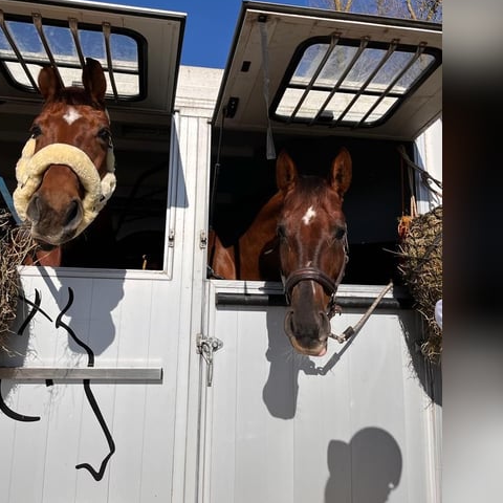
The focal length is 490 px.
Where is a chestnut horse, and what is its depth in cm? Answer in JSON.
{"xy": [66, 160], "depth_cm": 154.5}
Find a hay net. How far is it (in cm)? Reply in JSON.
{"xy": [424, 272], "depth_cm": 192.3}
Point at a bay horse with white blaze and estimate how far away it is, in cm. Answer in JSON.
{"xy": [297, 248], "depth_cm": 173.8}
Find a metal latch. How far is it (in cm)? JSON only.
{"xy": [208, 353], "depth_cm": 195.2}
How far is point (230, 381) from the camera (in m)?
1.97
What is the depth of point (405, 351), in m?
2.10
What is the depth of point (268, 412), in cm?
195.5
